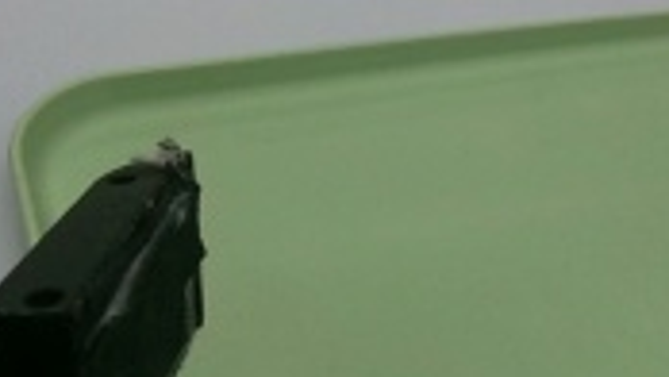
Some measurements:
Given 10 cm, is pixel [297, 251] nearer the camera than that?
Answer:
no
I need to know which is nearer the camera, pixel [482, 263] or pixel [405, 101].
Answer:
pixel [482, 263]
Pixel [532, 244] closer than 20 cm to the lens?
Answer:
no
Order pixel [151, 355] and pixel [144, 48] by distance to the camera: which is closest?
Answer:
pixel [151, 355]
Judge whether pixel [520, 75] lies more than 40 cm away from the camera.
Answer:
no
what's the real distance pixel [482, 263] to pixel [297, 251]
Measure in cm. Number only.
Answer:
5.3
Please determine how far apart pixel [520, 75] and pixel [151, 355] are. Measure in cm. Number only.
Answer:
25.3
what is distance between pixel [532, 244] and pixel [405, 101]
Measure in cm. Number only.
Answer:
7.1
